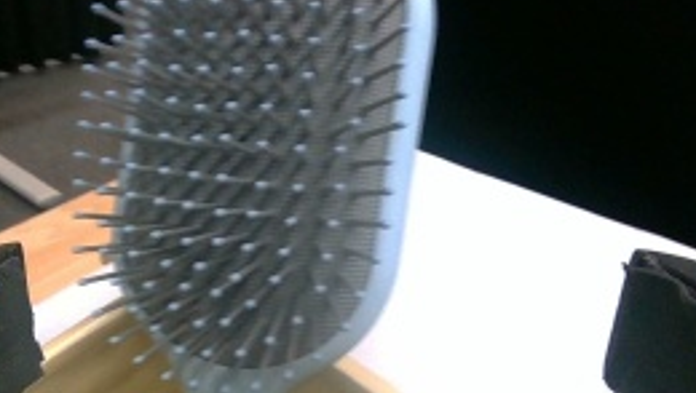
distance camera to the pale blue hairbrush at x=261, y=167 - 116 mm
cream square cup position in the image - not visible
